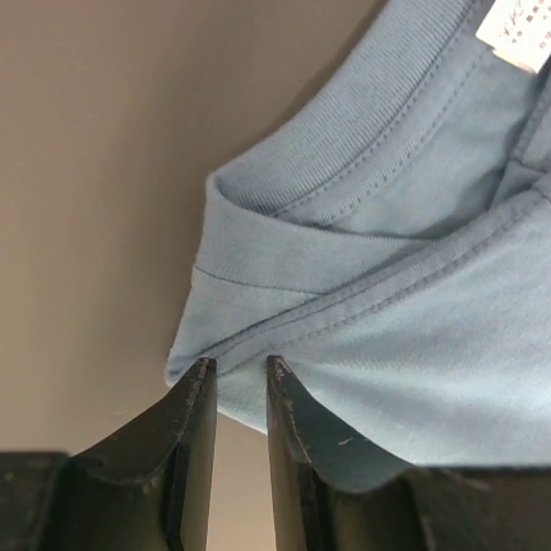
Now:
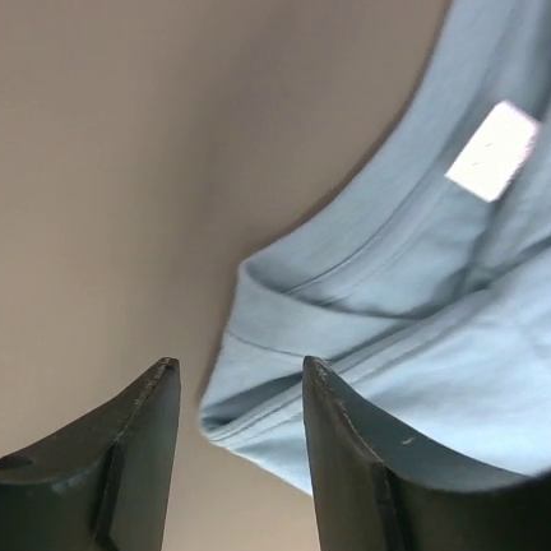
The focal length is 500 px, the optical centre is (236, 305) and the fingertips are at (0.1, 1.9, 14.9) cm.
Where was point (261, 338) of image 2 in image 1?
[239, 272]
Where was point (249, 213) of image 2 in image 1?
[219, 112]
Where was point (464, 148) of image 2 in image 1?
[496, 0]
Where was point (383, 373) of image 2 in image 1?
[394, 304]
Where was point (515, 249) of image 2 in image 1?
out of view
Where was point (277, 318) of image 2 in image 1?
[258, 246]
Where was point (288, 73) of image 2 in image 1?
out of view
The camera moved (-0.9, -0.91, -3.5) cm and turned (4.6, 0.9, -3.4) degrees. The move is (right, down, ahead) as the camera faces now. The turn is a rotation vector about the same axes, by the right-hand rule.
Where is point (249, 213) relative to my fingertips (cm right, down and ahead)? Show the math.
Same point in image 1: (219, 112)
Lens distortion: small
With the camera's turn undone = (219, 112) rotated by (-4.6, -0.9, 3.4) degrees = (222, 156)
Shift in y = 156 - 213 = -57 px
Pixels from centre = 156 - 305 = -149 px
Depth = (focal length × move down - pixels from centre × move ahead) / shift = (500 × (-0.91) - (-149) × (-3.5)) / (-57) = (-455 - 521.5) / (-57) = -976.5 / (-57) = 17.1 cm
Right of the camera = (x - centre x) × depth / focal length = (249 - 236) × 17.1 / 500 = 0.4 cm
Down from the camera = (y - centre y) × depth / focal length = (213 - 305) × 17.1 / 500 = -3.1 cm
Offset = (right, down, depth) - fingertips = (0.4, -3.1, 17.1) - (0.1, 1.9, 14.9) = (0.3, -5.0, 2.2) cm
Between the fingers? no
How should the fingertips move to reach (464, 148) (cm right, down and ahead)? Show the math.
Same point in image 1: (496, 0)
Lens distortion: small
With the camera's turn undone = (496, 0) rotated by (-4.6, -0.9, 3.4) degrees = (491, 69)
Shift in y = 69 - 148 = -79 px
Pixels from centre = 69 - 305 = -236 px
Depth = (focal length × move down - pixels from centre × move ahead) / shift = (500 × (-0.91) - (-236) × (-3.5)) / (-79) = (-455 - 826) / (-79) = -1281 / (-79) = 16.2 cm
Right of the camera = (x - centre x) × depth / focal length = (464 - 236) × 16.2 / 500 = 7.4 cm
Down from the camera = (y - centre y) × depth / focal length = (148 - 305) × 16.2 / 500 = -5.1 cm
Offset = (right, down, depth) - fingertips = (7.4, -5.1, 16.2) - (0.1, 1.9, 14.9) = (7.3, -7.0, 1.3) cm
Between the fingers? no
